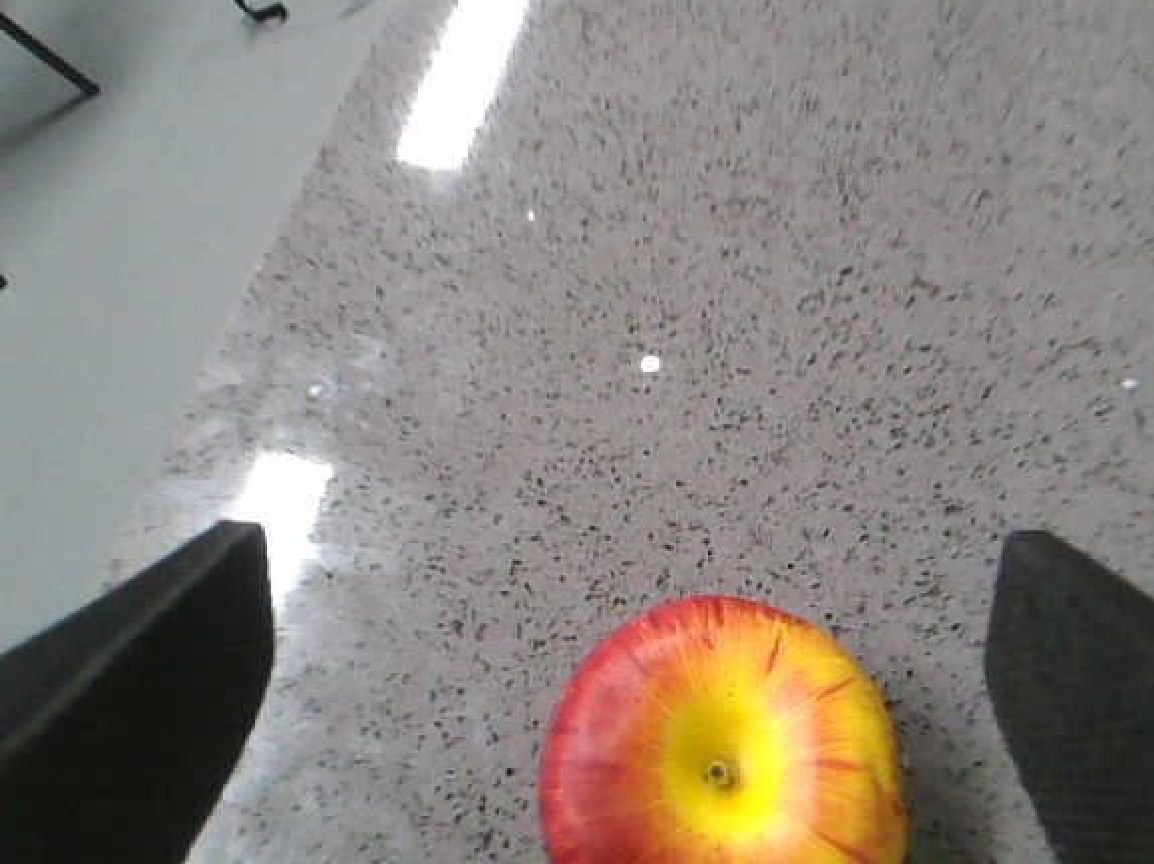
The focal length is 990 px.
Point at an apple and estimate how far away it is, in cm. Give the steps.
Location: (718, 744)
Endpoints: (547, 729), (893, 729)
Size in the image = 893 - 547 = 346 px
Physical size ≈ 6.5 cm
Distance from the camera = focal length * physical size / size in the image = 990 * 6.5 / 346 = 18.6 cm
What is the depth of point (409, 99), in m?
0.35
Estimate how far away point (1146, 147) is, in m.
0.33
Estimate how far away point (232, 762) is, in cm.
10.4
